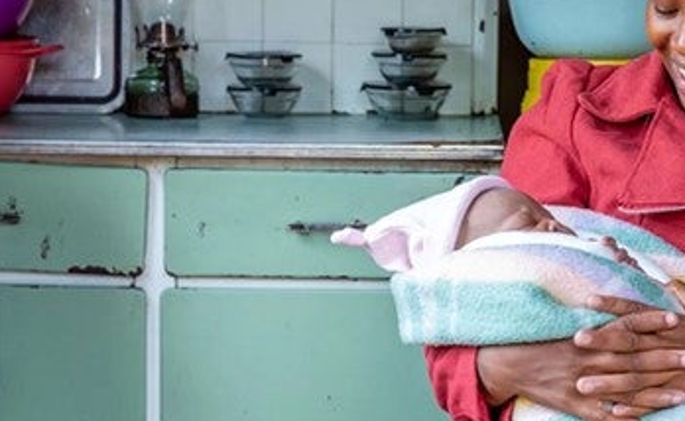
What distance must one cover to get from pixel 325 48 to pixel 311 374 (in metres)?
0.84

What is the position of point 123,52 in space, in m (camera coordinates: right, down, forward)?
(-0.47, -0.34, 3.74)

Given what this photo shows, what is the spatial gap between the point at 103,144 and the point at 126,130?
0.22 meters

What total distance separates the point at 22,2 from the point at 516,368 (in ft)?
6.56

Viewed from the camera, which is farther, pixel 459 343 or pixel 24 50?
pixel 24 50

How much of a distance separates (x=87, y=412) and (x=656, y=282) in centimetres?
164

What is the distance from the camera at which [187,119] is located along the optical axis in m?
3.57

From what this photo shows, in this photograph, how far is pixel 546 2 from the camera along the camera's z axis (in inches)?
127

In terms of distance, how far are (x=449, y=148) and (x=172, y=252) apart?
529 mm

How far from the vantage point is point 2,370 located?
127 inches

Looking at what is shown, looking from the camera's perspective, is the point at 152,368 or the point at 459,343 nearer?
the point at 459,343

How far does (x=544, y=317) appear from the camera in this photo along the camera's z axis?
1.75 meters

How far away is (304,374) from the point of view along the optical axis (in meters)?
3.18

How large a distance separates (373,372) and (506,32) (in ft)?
3.05

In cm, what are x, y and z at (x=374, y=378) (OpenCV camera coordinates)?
(6, 30, 318)

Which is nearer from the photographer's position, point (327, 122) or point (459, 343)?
point (459, 343)

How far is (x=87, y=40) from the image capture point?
3.75m

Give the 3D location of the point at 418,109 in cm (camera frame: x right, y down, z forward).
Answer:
(15, -20, 351)

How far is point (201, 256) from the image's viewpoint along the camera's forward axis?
3.15 meters

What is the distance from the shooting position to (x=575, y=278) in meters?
1.74

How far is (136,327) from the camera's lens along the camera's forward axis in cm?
318
